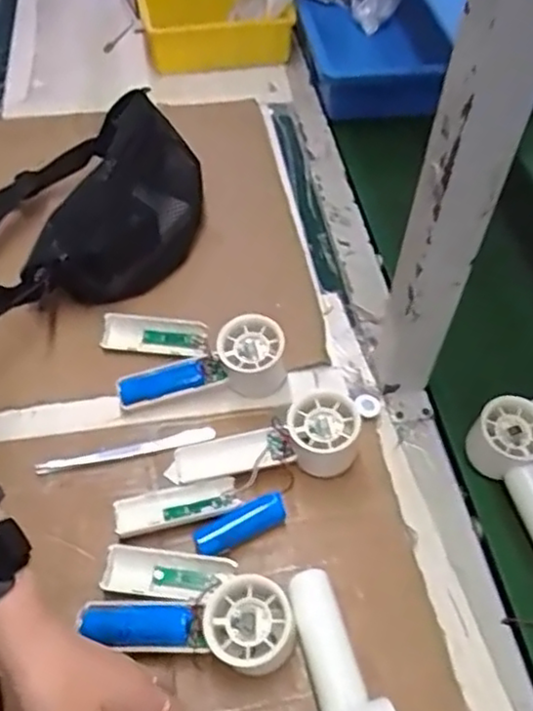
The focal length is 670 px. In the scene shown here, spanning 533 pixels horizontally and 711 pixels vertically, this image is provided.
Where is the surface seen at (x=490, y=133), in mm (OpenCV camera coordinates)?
(131, -130, 395)

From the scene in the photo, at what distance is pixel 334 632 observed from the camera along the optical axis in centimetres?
45.4

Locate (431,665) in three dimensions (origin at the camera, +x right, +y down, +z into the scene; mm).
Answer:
(117, 220, 469)

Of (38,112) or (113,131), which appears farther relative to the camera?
(38,112)

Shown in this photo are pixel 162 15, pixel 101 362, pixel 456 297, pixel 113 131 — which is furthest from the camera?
pixel 162 15

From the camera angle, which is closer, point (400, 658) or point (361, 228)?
point (400, 658)

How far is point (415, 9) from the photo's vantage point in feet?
3.37

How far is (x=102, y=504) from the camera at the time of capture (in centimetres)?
54.4

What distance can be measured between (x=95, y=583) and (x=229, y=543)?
0.10 metres

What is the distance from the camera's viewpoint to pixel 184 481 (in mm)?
543

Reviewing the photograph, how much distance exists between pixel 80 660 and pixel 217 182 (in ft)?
1.92

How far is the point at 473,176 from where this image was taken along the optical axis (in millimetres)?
428

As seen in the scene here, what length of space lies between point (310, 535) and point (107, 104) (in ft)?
2.10

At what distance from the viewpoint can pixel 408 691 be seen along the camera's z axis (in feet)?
1.49

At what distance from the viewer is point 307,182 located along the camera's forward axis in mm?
781

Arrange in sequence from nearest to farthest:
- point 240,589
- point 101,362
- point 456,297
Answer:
1. point 240,589
2. point 456,297
3. point 101,362

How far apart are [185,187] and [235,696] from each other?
51.7cm

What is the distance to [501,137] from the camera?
0.39m

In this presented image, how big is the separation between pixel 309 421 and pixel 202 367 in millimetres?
114

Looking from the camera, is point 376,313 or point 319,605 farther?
point 376,313

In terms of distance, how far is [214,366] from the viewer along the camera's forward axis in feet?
1.94

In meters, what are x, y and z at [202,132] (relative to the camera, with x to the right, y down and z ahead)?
(-0.080, -0.281, 0.861)

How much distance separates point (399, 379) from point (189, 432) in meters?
0.20
